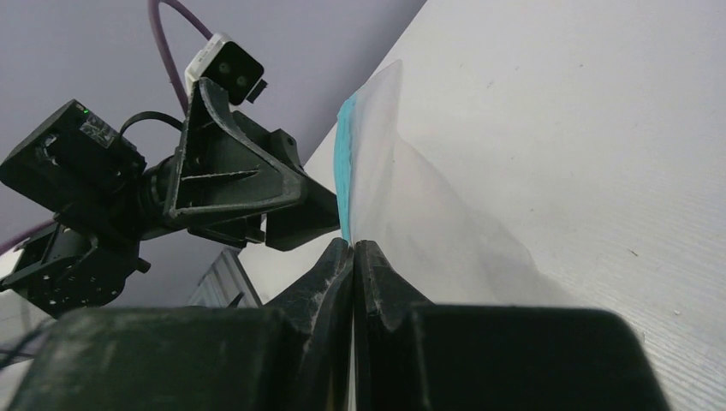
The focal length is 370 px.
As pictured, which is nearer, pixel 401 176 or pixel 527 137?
pixel 527 137

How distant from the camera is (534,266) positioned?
0.328 m

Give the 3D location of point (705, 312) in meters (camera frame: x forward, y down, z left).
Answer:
(0.243, 0.072, -0.230)

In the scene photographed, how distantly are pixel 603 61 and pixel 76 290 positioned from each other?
531 millimetres

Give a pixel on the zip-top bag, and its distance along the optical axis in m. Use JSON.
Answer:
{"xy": [428, 214], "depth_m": 0.433}

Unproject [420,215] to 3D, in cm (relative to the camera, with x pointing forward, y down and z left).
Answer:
(43.9, 1.4, -7.2)

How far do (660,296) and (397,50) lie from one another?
0.544 metres

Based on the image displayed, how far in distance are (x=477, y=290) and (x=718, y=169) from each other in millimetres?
206

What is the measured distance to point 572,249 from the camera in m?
0.315

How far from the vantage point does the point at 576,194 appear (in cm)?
33.4

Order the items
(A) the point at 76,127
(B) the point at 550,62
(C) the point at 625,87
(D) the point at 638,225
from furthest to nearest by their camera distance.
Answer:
1. (B) the point at 550,62
2. (C) the point at 625,87
3. (D) the point at 638,225
4. (A) the point at 76,127

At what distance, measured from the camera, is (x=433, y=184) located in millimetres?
452

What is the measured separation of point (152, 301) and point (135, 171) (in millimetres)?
514

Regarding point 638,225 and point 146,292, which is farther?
point 146,292

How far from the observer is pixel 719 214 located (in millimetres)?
262

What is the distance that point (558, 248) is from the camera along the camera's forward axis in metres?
0.322

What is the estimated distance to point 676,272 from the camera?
10.31 inches

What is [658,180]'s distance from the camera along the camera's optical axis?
0.975ft
